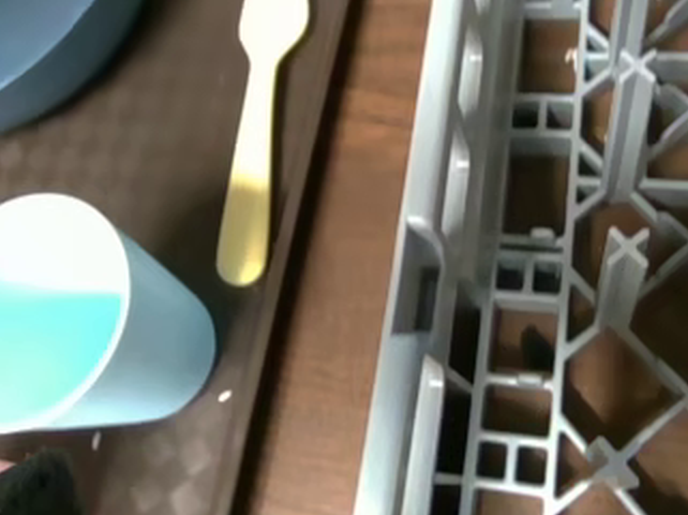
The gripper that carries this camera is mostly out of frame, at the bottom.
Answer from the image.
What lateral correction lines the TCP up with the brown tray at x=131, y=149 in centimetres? 13.4 cm left
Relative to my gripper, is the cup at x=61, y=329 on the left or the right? left
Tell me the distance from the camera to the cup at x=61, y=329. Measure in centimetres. roughly 26.3 cm
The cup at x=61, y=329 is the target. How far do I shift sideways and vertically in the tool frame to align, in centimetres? 13.3 cm left and 6.5 cm down
